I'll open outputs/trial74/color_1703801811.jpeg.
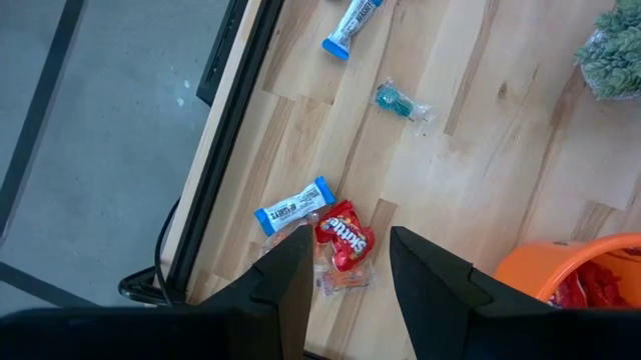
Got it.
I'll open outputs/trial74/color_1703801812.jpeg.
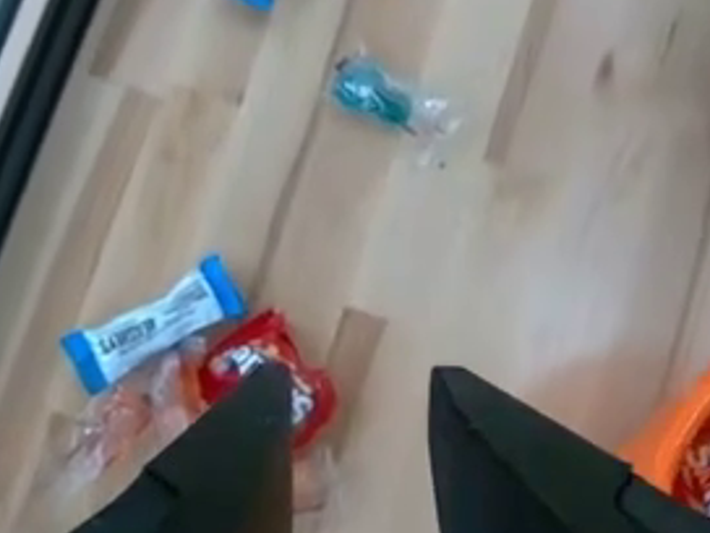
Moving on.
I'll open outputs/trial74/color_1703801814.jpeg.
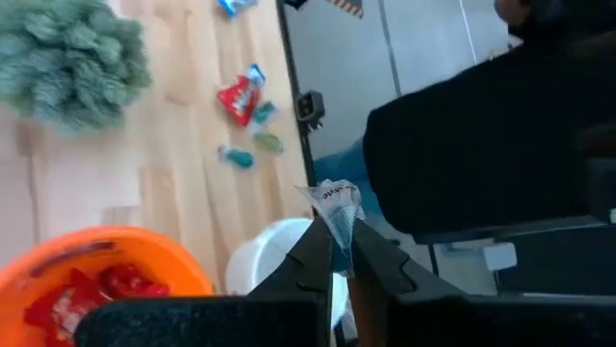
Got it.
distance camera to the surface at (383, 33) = 2441 millimeters
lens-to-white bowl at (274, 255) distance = 485 millimeters
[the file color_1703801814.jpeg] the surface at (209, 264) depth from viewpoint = 426 millimeters
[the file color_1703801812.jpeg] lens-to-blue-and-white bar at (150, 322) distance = 422 millimeters
